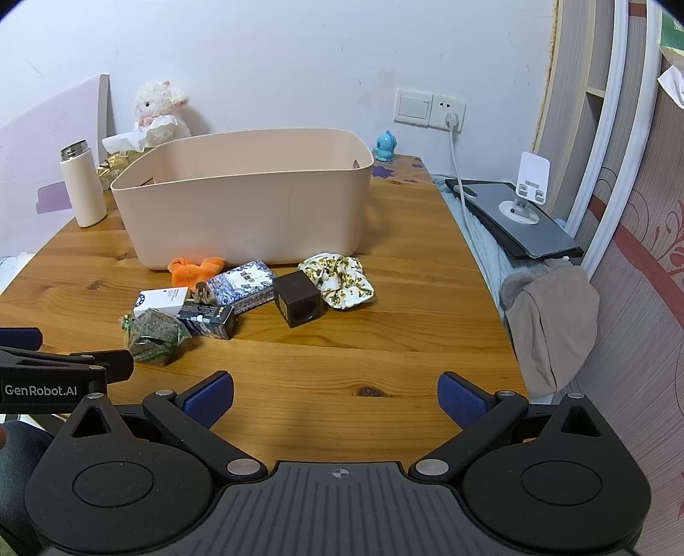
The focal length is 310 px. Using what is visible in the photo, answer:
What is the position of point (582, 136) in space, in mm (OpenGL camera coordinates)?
(660, 442, -583)

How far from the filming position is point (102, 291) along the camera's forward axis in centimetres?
32.3

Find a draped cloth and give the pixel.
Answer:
[552,317]

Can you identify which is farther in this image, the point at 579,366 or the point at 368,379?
the point at 579,366

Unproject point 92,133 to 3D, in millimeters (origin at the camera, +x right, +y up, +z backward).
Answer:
(-678, 465, -602)

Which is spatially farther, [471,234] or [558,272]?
[471,234]

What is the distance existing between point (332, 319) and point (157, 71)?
81.9cm

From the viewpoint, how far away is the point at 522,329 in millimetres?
474

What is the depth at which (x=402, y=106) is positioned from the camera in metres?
0.653

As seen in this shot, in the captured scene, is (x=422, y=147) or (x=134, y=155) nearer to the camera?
(x=134, y=155)

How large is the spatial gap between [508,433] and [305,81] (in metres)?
0.793

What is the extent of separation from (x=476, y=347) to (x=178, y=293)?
0.996 ft

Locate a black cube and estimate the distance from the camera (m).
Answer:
(297, 300), 0.280 m

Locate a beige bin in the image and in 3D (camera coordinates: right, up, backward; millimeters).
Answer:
[244, 205], at (-90, 92, -293)

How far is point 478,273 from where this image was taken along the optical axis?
379 millimetres

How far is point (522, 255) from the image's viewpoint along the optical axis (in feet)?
1.704

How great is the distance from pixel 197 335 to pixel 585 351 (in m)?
0.638

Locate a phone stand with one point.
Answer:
[522, 218]

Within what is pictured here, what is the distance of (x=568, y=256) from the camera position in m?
0.536

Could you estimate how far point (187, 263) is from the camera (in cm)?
32.8

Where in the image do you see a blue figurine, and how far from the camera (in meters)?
(385,146), 0.657 meters

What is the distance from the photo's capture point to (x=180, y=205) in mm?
282

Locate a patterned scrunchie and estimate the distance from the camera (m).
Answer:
(338,280), 0.324 m
